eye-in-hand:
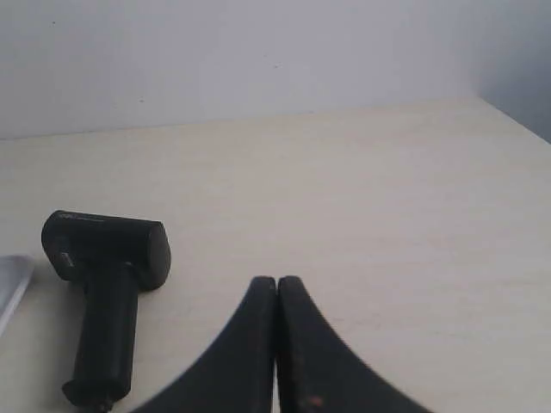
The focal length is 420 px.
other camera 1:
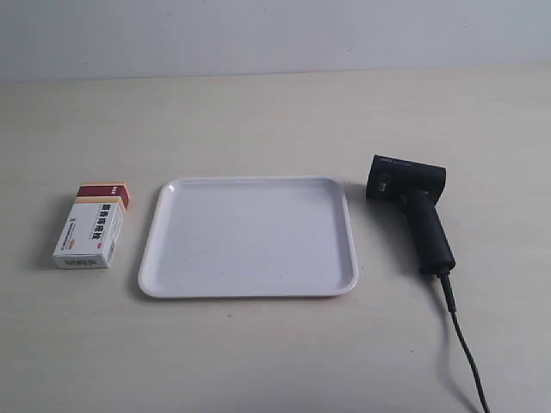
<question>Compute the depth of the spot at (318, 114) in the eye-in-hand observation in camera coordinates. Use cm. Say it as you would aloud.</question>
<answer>Seventy centimetres.</answer>
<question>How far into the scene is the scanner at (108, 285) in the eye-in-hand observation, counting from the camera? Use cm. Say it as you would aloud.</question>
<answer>Thirty-three centimetres.</answer>
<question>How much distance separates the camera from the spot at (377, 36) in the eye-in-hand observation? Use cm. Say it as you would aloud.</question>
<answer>Sixty-six centimetres.</answer>
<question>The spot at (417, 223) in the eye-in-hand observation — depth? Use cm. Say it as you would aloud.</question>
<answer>Forty-five centimetres.</answer>
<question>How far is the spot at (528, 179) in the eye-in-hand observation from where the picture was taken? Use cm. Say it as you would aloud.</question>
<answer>Fifty-one centimetres.</answer>
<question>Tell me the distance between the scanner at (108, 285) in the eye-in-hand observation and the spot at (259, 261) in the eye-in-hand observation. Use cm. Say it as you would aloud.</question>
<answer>Fourteen centimetres.</answer>
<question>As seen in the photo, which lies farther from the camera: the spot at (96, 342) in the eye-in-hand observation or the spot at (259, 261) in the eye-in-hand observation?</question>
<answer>The spot at (259, 261) in the eye-in-hand observation.</answer>
